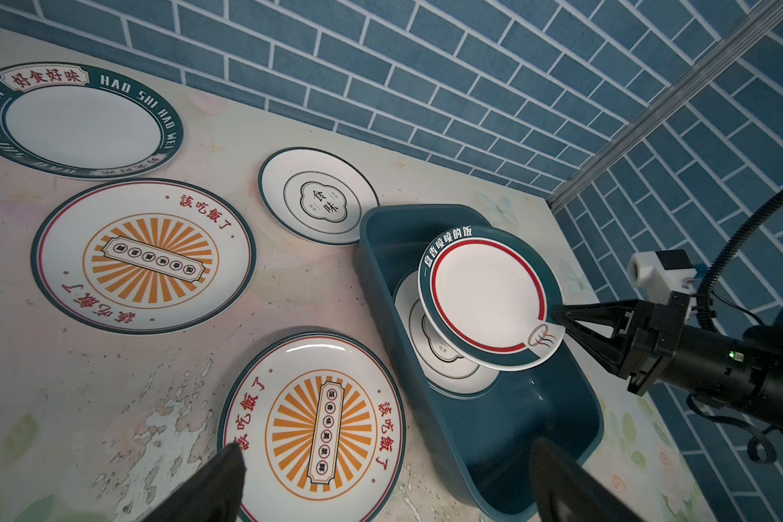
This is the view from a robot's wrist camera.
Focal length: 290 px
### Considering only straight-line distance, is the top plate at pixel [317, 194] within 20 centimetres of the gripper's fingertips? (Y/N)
N.

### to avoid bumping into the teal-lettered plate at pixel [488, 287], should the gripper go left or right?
Left.

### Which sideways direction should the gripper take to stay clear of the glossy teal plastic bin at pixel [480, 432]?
Left.

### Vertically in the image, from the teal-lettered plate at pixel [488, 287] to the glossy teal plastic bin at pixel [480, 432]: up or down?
Down.

